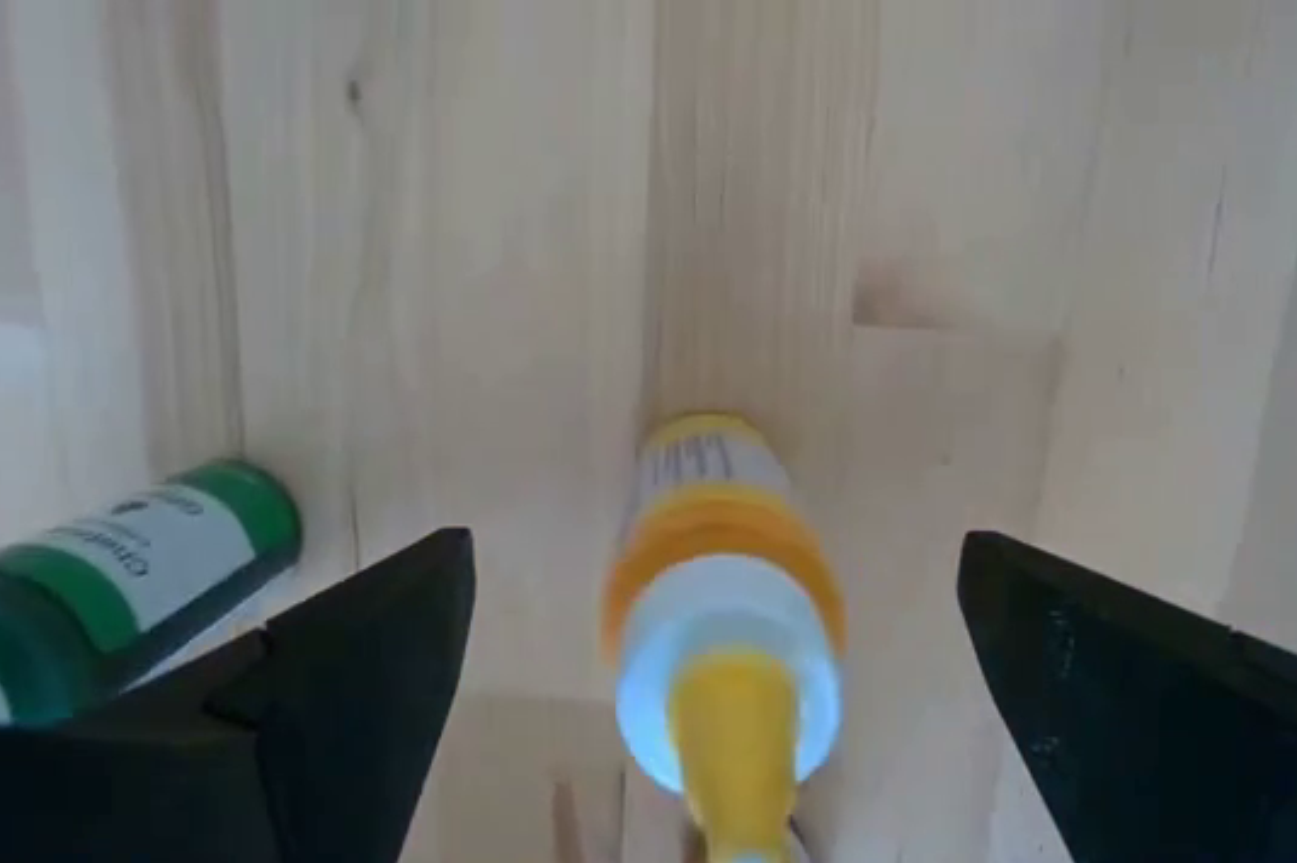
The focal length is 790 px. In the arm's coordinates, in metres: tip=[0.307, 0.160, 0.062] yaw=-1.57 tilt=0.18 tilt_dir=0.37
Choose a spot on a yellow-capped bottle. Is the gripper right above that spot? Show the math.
Yellow-capped bottle: at (721, 607)
Spot straight below the gripper: (727, 565)
Offset right in the picture ≈ -0.001 m
Offset up in the picture ≈ 0.002 m
Picture right, in the arm's axes = (cos(yaw), sin(yaw)) = (cos(-1.57), sin(-1.57)) = (0.001, -1.000)
Picture up, in the arm's axes = (-sin(yaw), cos(yaw)) = (1.000, 0.001)
Move = offset right × picture right + offset up × picture up = -0.001 × (0.001, -1.000) + 0.002 × (1.000, 0.001) = (0.002, 0.001) m
Target = tip + move = (0.307, 0.160) + (0.002, 0.001) = (0.309, 0.161) m
Length of the move = √(0.002² + 0.001²) = 0.002 m
Lined up (within 0.02 m)? 0.002 < 0.02, so yes
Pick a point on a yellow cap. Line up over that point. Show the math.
Yellow cap: at (733, 699)
Spot straight below the gripper: (727, 565)
Offset right in the picture ≈ 0.001 m
Offset up in the picture ≈ -0.006 m
Picture right, in the arm's axes = (cos(yaw), sin(yaw)) = (cos(-1.57), sin(-1.57)) = (0.001, -1.000)
Picture up, in the arm's axes = (-sin(yaw), cos(yaw)) = (1.000, 0.001)
Move = offset right × picture right + offset up × picture up = 0.001 × (0.001, -1.000) + (-0.006) × (1.000, 0.001) = (-0.006, -0.001) m
Target = tip + move = (0.307, 0.160) + (-0.006, -0.001) = (0.301, 0.159) m
Length of the move = √((-0.006)² + (-0.001)²) = 0.006 m
Lined up before moving (within 0.02 m)? 0.006 < 0.02, so yes
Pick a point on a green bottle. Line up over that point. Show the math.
Green bottle: at (20, 638)
Spot straight below the gripper: (727, 565)
Offset right in the picture ≈ -0.104 m
Offset up in the picture ≈ -0.014 m
Picture right, in the arm's axes = (cos(yaw), sin(yaw)) = (cos(-1.57), sin(-1.57)) = (0.001, -1.000)
Picture up, in the arm's axes = (-sin(yaw), cos(yaw)) = (1.000, 0.001)
Move = offset right × picture right + offset up × picture up = -0.104 × (0.001, -1.000) + (-0.014) × (1.000, 0.001) = (-0.014, 0.104) m
Target = tip + move = (0.307, 0.160) + (-0.014, 0.104) = (0.293, 0.264) m
Length of the move = √((-0.014)² + 0.104²) = 0.105 m
Lined up before moving (within 0.02 m)? 0.105 ≥ 0.02, so no
